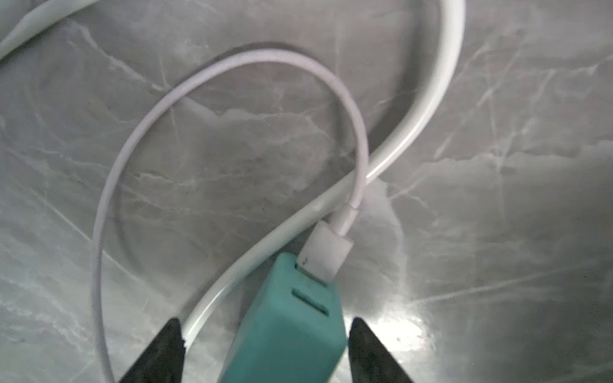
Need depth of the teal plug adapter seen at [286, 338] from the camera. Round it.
About 8 cm.

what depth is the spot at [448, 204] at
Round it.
Around 11 cm.

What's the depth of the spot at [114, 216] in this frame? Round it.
About 12 cm from the camera.

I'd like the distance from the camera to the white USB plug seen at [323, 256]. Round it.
Roughly 10 cm.

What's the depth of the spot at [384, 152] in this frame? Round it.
Estimated at 10 cm.

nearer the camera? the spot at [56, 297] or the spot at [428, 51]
The spot at [428, 51] is closer.

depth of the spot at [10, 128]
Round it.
That's 11 cm.

